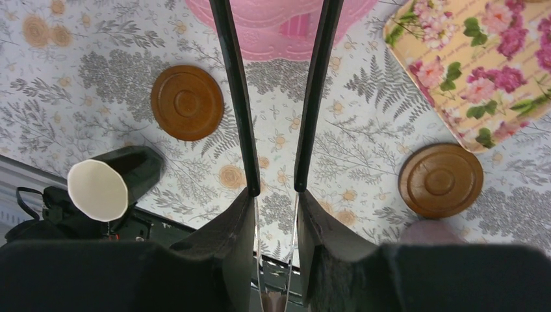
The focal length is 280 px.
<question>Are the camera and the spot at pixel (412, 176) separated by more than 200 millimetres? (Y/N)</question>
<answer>Y</answer>
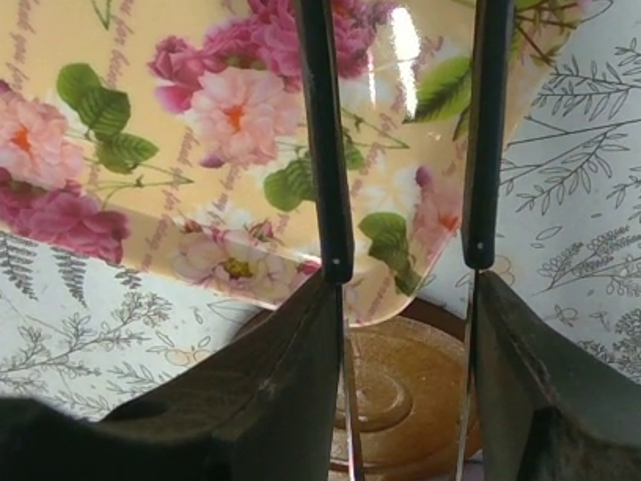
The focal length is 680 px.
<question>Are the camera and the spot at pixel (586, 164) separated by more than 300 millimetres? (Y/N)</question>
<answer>N</answer>
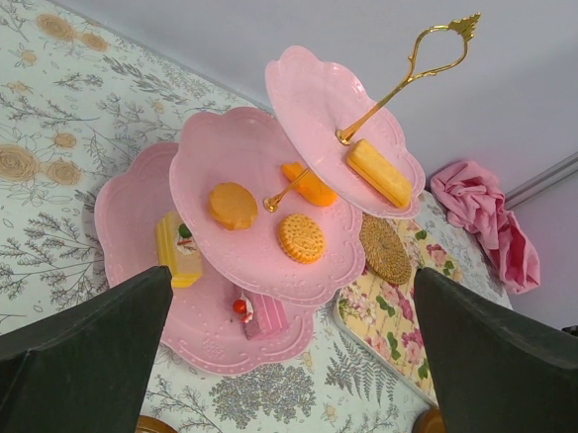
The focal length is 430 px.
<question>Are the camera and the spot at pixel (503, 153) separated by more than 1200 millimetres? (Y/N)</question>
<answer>N</answer>
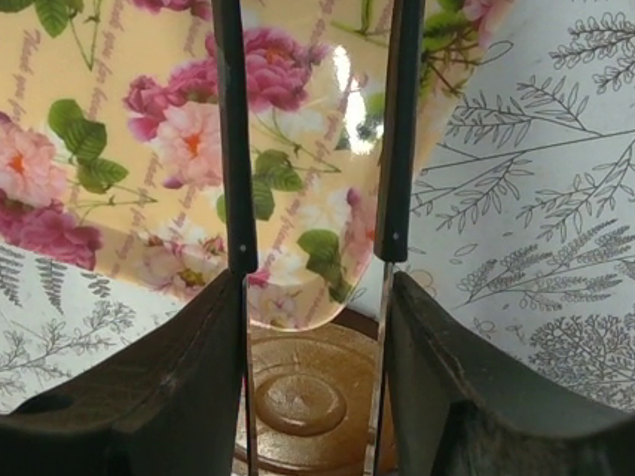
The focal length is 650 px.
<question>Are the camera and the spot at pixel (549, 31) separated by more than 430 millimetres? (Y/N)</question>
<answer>N</answer>
